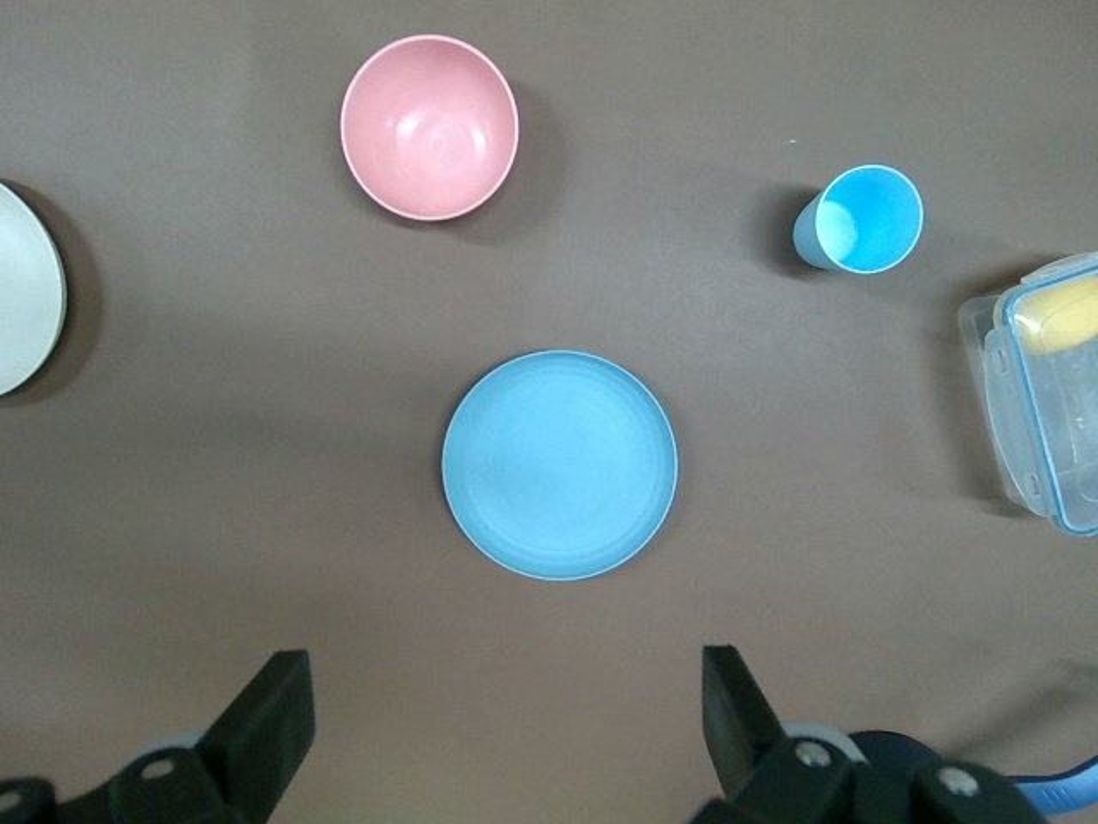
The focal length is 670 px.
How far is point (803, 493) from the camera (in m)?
0.589
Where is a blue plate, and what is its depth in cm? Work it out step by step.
Position in the image: (558, 450)
Opposite edges: (443, 465), (676, 465)
Size in pixels = 676 − 443 = 233 px
True size ≈ 20.4 cm
Distance = focal length × true size ÷ size in pixels = 670 × 20.4 ÷ 233 = 58.7 cm
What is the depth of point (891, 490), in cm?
58.6
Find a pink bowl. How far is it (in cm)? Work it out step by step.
Position in the image: (429, 121)
Opposite edges: (429, 35), (429, 218)
Size in pixels = 218 − 35 = 183 px
True size ≈ 13.7 cm
Distance = focal length × true size ÷ size in pixels = 670 × 13.7 ÷ 183 = 50.2 cm
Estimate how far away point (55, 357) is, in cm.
58.7
